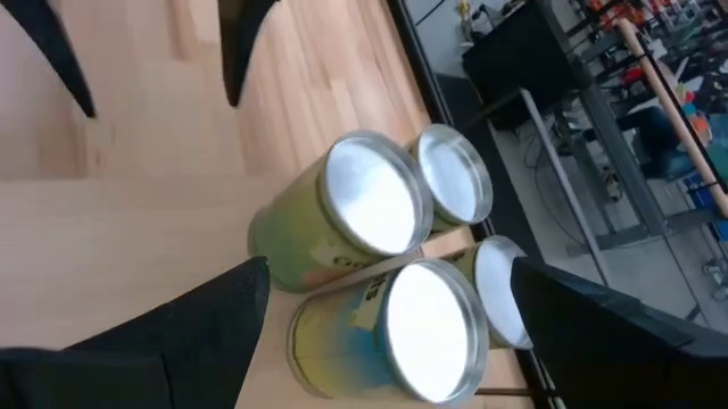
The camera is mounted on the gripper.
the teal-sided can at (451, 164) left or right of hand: Right.
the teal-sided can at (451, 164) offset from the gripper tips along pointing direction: 5.2 in.
